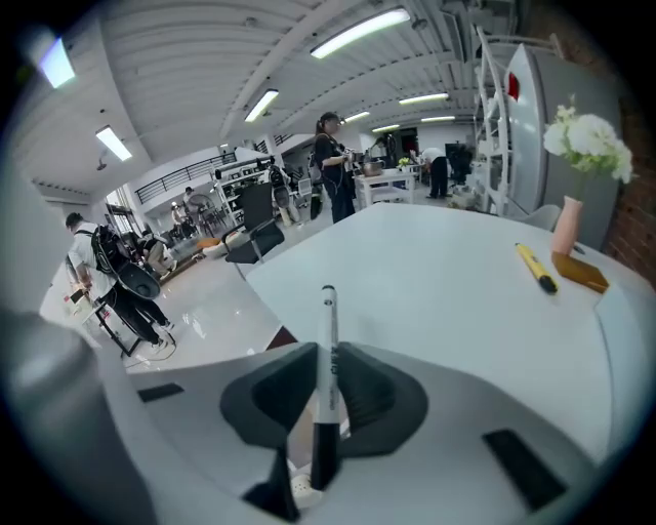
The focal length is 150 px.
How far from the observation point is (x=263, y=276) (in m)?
0.33

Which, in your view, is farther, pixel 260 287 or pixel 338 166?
pixel 338 166

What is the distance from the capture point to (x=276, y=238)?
1517mm

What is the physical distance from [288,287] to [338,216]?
1732mm

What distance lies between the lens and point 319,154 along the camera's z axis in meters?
1.43

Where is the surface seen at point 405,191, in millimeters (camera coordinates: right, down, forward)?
(884, -874, 1622)

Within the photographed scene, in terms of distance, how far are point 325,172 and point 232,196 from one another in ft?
10.86

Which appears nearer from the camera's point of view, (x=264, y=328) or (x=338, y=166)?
(x=264, y=328)

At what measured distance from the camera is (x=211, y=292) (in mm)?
1794

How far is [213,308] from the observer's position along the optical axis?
1508 millimetres

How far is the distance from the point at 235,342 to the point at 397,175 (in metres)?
2.19

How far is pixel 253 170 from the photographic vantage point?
367.5 cm

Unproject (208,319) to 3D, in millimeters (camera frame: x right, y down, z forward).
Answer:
(-1298, 576, 1362)

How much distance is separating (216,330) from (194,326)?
417mm

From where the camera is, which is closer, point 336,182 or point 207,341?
point 207,341

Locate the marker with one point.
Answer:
[326, 339]

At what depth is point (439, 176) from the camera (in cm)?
282.7

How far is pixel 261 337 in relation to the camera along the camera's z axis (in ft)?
3.56
